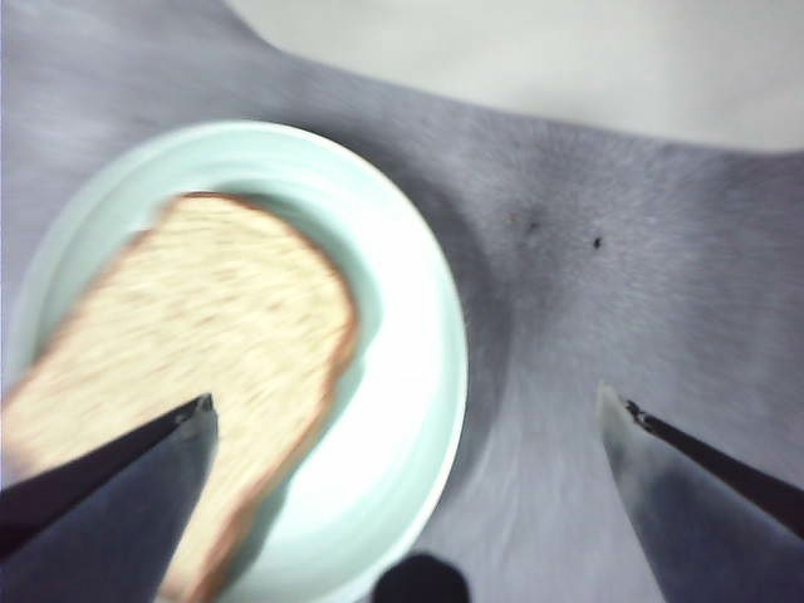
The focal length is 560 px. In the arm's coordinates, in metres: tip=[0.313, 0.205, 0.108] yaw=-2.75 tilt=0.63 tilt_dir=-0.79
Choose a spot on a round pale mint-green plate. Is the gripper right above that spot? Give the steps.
Round pale mint-green plate: at (358, 501)
Spot straight below the gripper: (462, 413)
Offset right in the picture ~ -0.045 m
Offset up in the picture ~ -0.035 m
Picture right, in the arm's axes = (cos(yaw), sin(yaw)) = (cos(-2.75), sin(-2.75)) = (-0.924, -0.382)
Picture up, in the arm's axes = (-sin(yaw), cos(yaw)) = (0.382, -0.924)
Move = offset right * picture right + offset up * picture up = -0.045 * (-0.924, -0.382) + (-0.035) * (0.382, -0.924) = (0.028, 0.050) m
Target = tip + move = (0.313, 0.205) + (0.028, 0.050) = (0.341, 0.255) m
Length of the move = sqrt(0.028**2 + 0.050**2) = 0.057 m
Lined up (within 0.02 m)? 0.057 >= 0.02, so no
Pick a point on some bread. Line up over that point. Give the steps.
Bread: at (221, 302)
Spot straight below the gripper: (462, 413)
Offset right in the picture ~ -0.095 m
Offset up in the picture ~ 0.042 m
Picture right, in the arm's axes = (cos(yaw), sin(yaw)) = (cos(-2.75), sin(-2.75)) = (-0.924, -0.382)
Picture up, in the arm's axes = (-sin(yaw), cos(yaw)) = (0.382, -0.924)
Move = offset right * picture right + offset up * picture up = -0.095 * (-0.924, -0.382) + 0.042 * (0.382, -0.924) = (0.104, -0.003) m
Target = tip + move = (0.313, 0.205) + (0.104, -0.003) = (0.417, 0.202) m
Length of the move = sqrt(0.104**2 + (-0.003)**2) = 0.104 m
Lined up before moving (within 0.02 m)? 0.104 >= 0.02, so no
